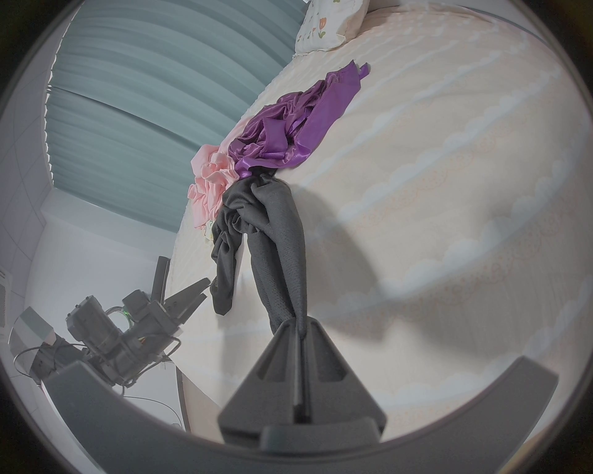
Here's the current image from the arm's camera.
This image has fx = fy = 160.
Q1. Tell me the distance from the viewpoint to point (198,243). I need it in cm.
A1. 52.7

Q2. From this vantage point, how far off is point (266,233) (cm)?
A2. 16.8

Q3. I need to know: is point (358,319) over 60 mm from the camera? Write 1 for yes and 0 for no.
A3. 1

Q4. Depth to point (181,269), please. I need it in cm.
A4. 69.2

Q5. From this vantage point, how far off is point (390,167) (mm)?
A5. 124

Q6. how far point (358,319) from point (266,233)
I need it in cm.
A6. 11.8

